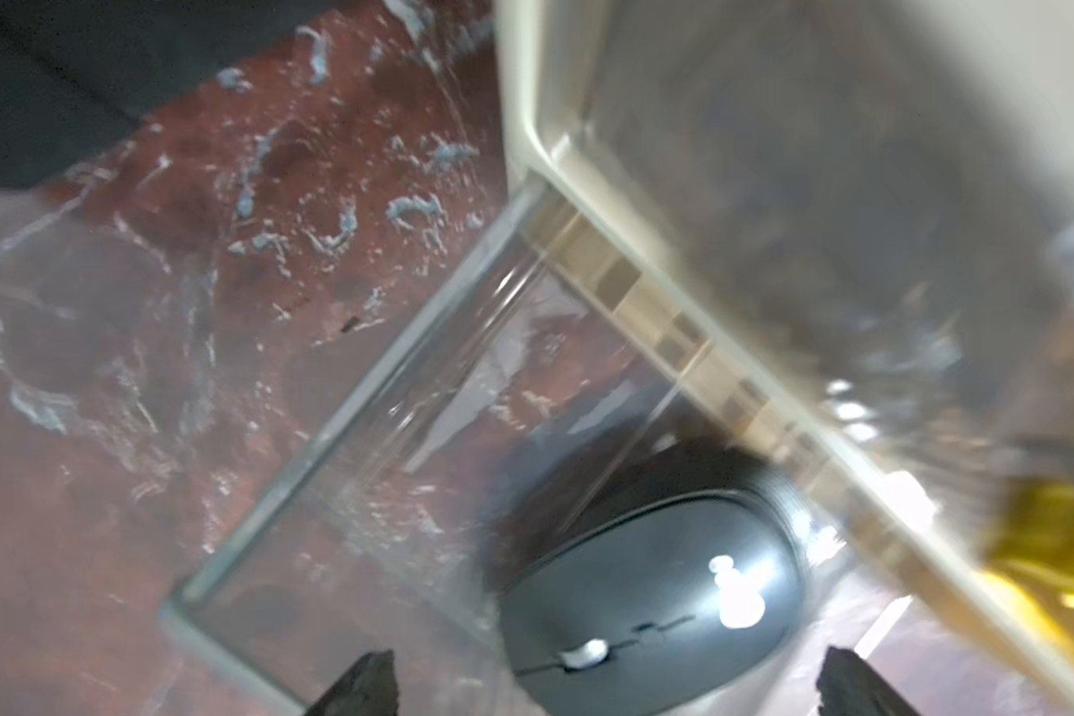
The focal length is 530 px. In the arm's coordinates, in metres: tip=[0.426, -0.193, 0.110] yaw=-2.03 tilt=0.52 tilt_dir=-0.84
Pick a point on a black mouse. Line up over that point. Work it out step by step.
Black mouse: pixel (667, 597)
Going straight down, the gripper lands at: (568, 572)
Gap right in the image ≈ 0.026 m
Gap up in the image ≈ -0.006 m
Image right, in the arm's axes = (cos(yaw), sin(yaw)) = (cos(-2.03), sin(-2.03)) = (-0.443, -0.896)
Image up, in the arm's axes = (-sin(yaw), cos(yaw)) = (0.896, -0.443)
Move = gap right × image right + gap up × image up = 0.026 × (-0.443, -0.896) + (-0.006) × (0.896, -0.443) = (-0.017, -0.021) m
Goal = tip + move = (0.426, -0.193) + (-0.017, -0.021) = (0.409, -0.214) m
Length of the move = √((-0.017)² + (-0.021)²) = 0.027 m
Lined up before moving (within 0.02 m)? 0.027 ≥ 0.02, so no
